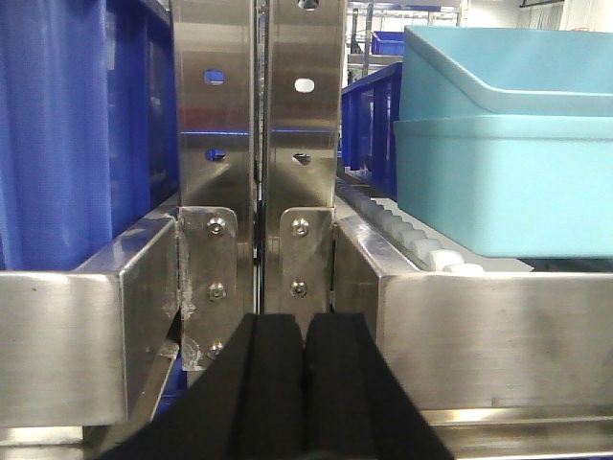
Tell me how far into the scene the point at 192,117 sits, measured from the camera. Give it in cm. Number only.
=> 28.9
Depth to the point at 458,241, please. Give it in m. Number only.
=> 0.347
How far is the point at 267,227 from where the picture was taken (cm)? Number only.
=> 31.7
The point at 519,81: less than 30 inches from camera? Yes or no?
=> Yes
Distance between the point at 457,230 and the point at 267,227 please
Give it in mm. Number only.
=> 146
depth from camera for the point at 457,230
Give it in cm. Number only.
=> 35.7
